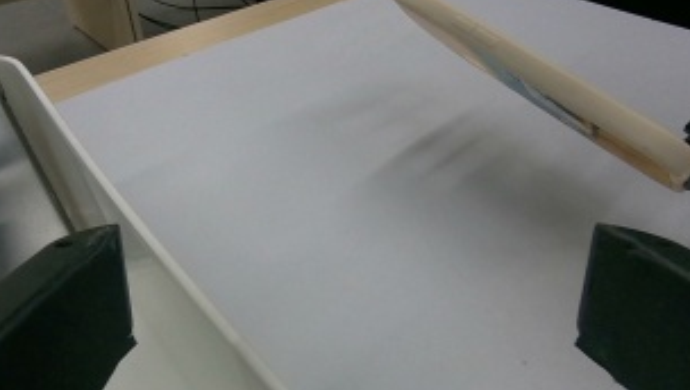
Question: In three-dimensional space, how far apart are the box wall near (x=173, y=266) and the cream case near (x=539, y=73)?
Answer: I'd say 0.181 metres.

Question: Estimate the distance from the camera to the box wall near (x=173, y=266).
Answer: Close to 0.134 metres.

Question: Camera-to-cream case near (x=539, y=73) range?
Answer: It's 0.229 metres away.

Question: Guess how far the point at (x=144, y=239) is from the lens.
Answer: I'd say 0.143 metres.

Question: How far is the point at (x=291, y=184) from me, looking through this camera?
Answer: I'd say 0.308 metres.

